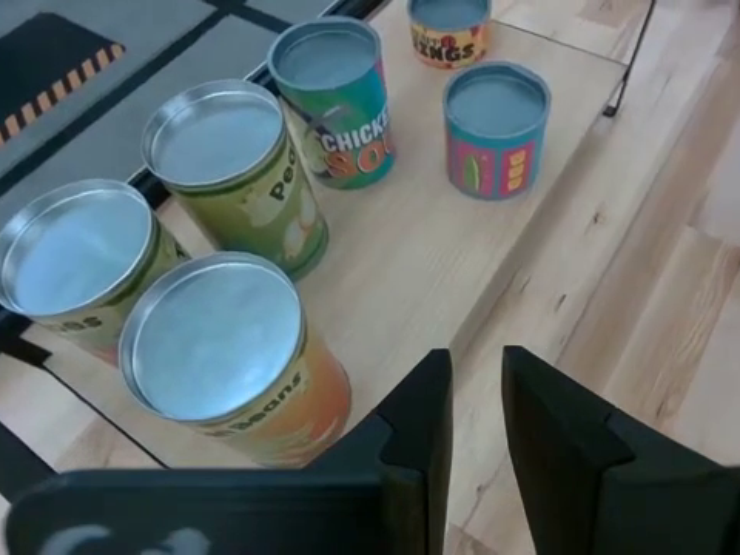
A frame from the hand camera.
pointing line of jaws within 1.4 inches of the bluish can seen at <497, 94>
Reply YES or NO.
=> NO
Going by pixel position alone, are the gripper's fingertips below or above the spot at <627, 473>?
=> above
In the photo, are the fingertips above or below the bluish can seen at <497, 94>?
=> below
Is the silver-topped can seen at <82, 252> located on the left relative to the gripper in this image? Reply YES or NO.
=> YES
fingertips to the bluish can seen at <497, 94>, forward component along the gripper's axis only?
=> 22.8 centimetres
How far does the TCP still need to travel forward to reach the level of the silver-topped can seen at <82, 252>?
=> 10.6 centimetres
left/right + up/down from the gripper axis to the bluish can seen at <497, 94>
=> right: 3.1 centimetres, then up: 5.9 centimetres
